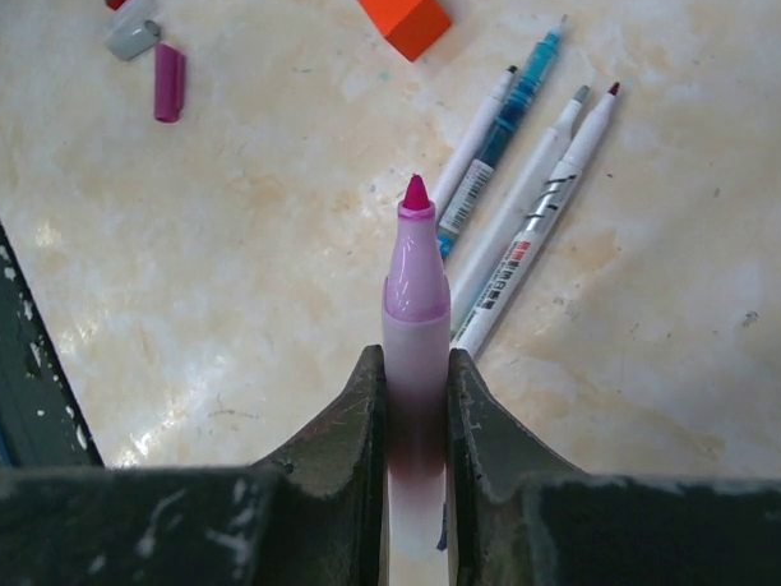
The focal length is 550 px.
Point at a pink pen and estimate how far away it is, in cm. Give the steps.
Pixel: (414, 286)
Edge pixels: (384, 364), (447, 364)
Span in pixels = 447 − 384 = 63 px
True span ≈ 1.3 cm
Distance = focal length × true span ÷ span in pixels = 550 × 1.3 ÷ 63 = 11.3 cm
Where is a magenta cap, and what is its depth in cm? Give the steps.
Pixel: (170, 61)
Edge pixels: (170, 46), (170, 121)
Span in pixels = 121 − 46 = 75 px
True span ≈ 4.1 cm
Distance = focal length × true span ÷ span in pixels = 550 × 4.1 ÷ 75 = 30.1 cm
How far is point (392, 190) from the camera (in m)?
0.244
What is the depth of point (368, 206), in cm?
24.8
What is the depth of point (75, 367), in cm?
32.3
